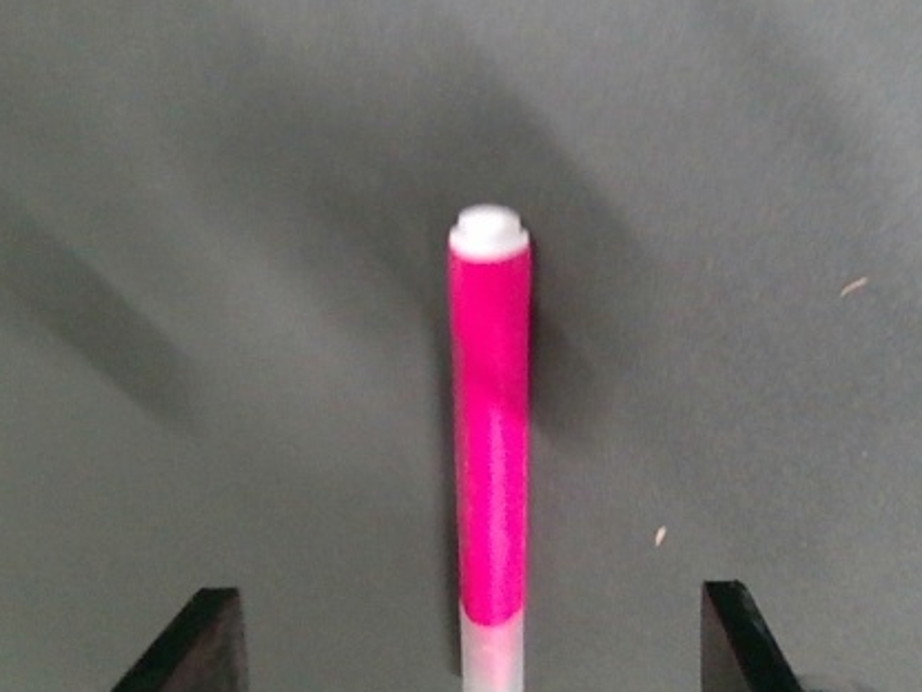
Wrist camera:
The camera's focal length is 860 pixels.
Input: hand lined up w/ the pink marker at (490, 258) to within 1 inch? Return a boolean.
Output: false
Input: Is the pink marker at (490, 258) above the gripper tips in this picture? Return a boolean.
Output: true
